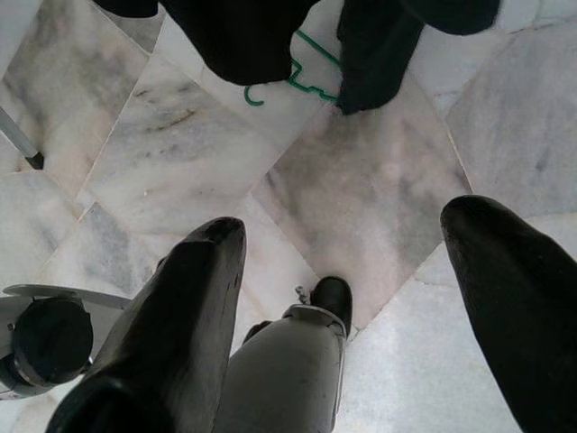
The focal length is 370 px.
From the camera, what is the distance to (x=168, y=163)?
0.721 m

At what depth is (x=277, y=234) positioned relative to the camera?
26.29 inches

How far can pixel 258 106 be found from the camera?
691 mm

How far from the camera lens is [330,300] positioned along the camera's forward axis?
1.935 ft

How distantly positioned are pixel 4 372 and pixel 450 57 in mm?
730

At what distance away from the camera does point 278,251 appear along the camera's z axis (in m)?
0.665

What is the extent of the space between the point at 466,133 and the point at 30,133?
0.888 m

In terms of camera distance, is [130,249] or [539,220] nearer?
[539,220]

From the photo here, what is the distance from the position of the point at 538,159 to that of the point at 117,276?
2.620 ft

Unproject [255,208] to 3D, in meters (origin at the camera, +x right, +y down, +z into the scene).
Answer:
(-0.061, -0.004, 0.679)

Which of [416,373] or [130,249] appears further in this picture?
[130,249]

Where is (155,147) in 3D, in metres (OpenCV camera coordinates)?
(-0.267, -0.127, 0.729)

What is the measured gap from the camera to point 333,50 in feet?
2.194

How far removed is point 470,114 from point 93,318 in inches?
24.85

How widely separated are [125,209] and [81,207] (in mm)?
104

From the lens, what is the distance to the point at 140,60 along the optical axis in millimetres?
750

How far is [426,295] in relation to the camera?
61.3cm

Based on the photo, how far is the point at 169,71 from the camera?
28.89 inches

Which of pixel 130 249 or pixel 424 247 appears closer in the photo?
pixel 424 247

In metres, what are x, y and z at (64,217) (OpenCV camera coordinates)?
(-0.471, 0.015, 0.760)

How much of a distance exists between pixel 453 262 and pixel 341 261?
553mm
